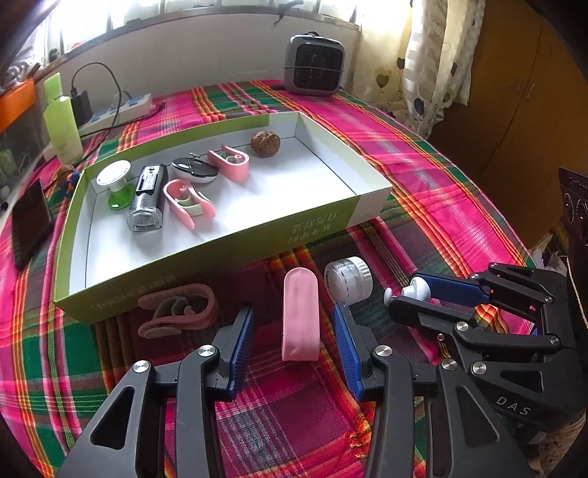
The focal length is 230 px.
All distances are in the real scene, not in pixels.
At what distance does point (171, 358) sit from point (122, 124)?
397mm

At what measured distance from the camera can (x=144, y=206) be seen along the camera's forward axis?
0.133 metres

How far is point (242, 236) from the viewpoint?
0.114m

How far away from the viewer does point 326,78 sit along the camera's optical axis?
0.348 m

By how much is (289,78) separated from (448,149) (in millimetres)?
839

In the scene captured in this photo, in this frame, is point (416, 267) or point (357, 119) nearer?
point (416, 267)

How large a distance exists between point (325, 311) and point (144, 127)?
35.4cm

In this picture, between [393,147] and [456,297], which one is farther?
[393,147]

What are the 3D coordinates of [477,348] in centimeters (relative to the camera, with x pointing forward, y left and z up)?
(7.3, -8.7, -4.6)

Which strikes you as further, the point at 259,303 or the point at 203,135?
the point at 203,135

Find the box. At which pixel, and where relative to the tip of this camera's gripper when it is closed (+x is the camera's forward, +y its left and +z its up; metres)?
(221, 254), offset (-0.014, 0.038, 0.033)

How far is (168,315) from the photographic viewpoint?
4.21 inches

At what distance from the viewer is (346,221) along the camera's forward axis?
16.0cm

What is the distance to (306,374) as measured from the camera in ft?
0.357

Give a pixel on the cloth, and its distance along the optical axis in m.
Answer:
(423, 177), 0.244 m

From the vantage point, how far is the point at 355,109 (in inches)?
14.50

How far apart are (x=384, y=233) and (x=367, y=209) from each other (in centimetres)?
3.0

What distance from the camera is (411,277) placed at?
146 millimetres

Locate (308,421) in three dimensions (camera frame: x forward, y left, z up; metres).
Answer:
(0.093, -0.008, -0.089)

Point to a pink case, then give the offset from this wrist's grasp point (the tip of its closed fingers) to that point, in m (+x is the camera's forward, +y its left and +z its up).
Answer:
(300,313), offset (-0.025, -0.004, 0.005)
